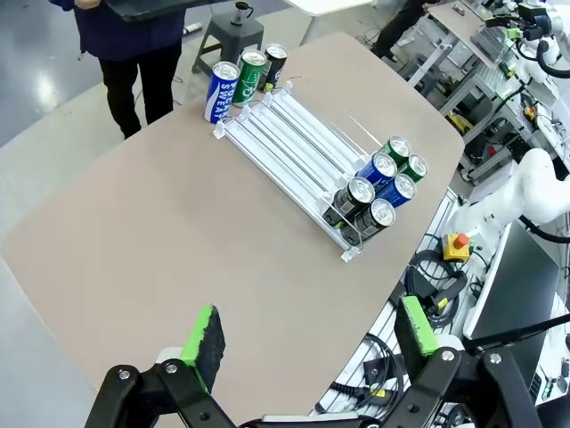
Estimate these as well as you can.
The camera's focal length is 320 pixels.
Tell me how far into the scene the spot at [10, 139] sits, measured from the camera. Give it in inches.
approximately 51.5 inches
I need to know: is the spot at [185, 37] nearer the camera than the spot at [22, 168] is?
nope
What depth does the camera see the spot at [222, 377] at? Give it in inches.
approximately 18.5 inches
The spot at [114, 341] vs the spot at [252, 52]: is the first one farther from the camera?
nope
